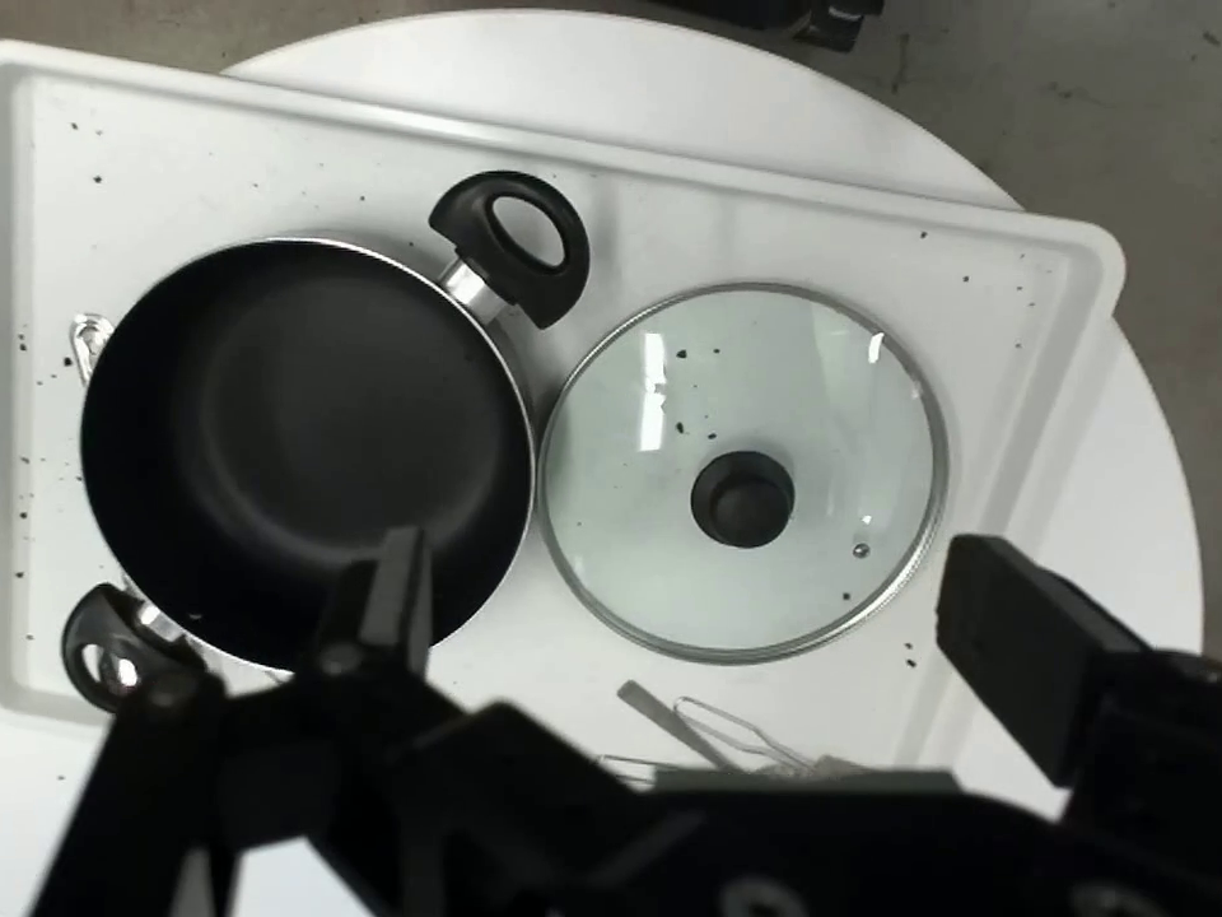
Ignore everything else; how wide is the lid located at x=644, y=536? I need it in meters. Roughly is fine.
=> 0.25
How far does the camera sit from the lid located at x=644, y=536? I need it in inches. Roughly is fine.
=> 24
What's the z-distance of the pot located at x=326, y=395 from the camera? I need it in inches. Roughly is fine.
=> 24
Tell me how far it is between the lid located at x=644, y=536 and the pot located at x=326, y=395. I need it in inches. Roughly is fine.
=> 9
